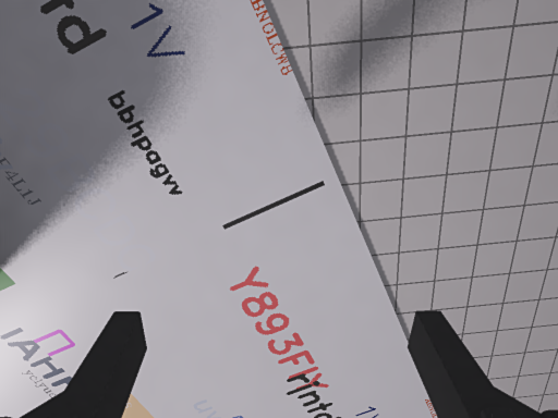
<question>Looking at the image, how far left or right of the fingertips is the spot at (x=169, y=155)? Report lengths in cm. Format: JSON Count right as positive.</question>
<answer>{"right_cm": -4}</answer>
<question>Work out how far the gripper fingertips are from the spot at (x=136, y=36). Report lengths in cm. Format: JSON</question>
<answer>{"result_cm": 11}</answer>
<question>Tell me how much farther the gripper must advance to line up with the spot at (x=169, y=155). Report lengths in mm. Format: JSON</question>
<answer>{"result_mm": 59}</answer>
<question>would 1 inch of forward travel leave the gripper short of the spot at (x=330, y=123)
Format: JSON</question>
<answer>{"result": true}</answer>
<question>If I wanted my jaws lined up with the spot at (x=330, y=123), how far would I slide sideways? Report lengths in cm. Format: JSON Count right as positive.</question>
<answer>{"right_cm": 2}</answer>
